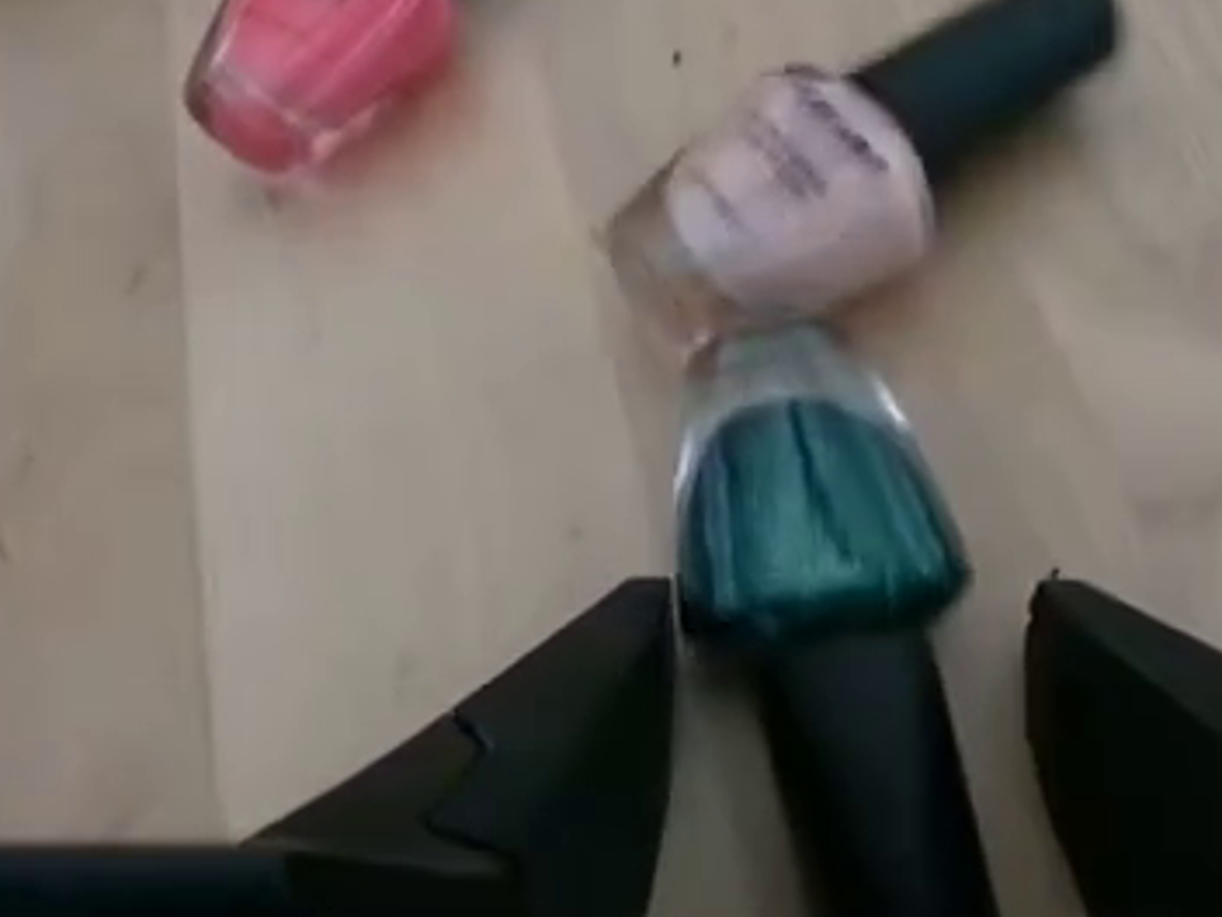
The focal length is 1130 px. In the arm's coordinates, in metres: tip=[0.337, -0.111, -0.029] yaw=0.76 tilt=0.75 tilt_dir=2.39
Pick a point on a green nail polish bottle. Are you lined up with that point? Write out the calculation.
Green nail polish bottle: pixel (821, 543)
Where the gripper would land if it went straight down: (845, 617)
Gap right in the image ≈ -0.003 m
Gap up in the image ≈ -0.002 m
Image right, in the arm's axes = (cos(yaw), sin(yaw)) = (cos(0.76), sin(0.76)) = (0.725, 0.689)
Image up, in the arm's axes = (-sin(yaw), cos(yaw)) = (-0.689, 0.725)
Move = gap right × image right + gap up × image up = -0.003 × (0.725, 0.689) + (-0.002) × (-0.689, 0.725) = (-0.001, -0.004) m
New position = tip + move = (0.337, -0.111) + (-0.001, -0.004) = (0.336, -0.115) m
Length of the move = √((-0.001)² + (-0.004)²) = 0.004 m
Lined up (within 0.02 m)? 0.004 < 0.02, so yes
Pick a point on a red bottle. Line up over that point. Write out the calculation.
Red bottle: pixel (324, 32)
Where the gripper would land if it went straight down: (845, 617)
Gap right in the image ≈ -0.046 m
Gap up in the image ≈ 0.046 m
Image right, in the arm's axes = (cos(yaw), sin(yaw)) = (cos(0.76), sin(0.76)) = (0.725, 0.689)
Image up, in the arm's axes = (-sin(yaw), cos(yaw)) = (-0.689, 0.725)
Move = gap right × image right + gap up × image up = -0.046 × (0.725, 0.689) + 0.046 × (-0.689, 0.725) = (-0.065, 0.002) m
New position = tip + move = (0.337, -0.111) + (-0.065, 0.002) = (0.272, -0.109) m
Length of the move = √((-0.065)² + 0.002²) = 0.065 m
Lined up to begin with (within 0.02 m)? 0.065 ≥ 0.02, so no
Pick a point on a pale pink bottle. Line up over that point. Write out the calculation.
Pale pink bottle: pixel (800, 178)
Where the gripper would land if it went straight down: (845, 617)
Gap right in the image ≈ -0.004 m
Gap up in the image ≈ 0.027 m
Image right, in the arm's axes = (cos(yaw), sin(yaw)) = (cos(0.76), sin(0.76)) = (0.725, 0.689)
Image up, in the arm's axes = (-sin(yaw), cos(yaw)) = (-0.689, 0.725)
Move = gap right × image right + gap up × image up = -0.004 × (0.725, 0.689) + 0.027 × (-0.689, 0.725) = (-0.022, 0.017) m
New position = tip + move = (0.337, -0.111) + (-0.022, 0.017) = (0.315, -0.094) m
Length of the move = √((-0.022)² + 0.017²) = 0.028 m
Lined up to begin with (within 0.02 m)? 0.028 ≥ 0.02, so no
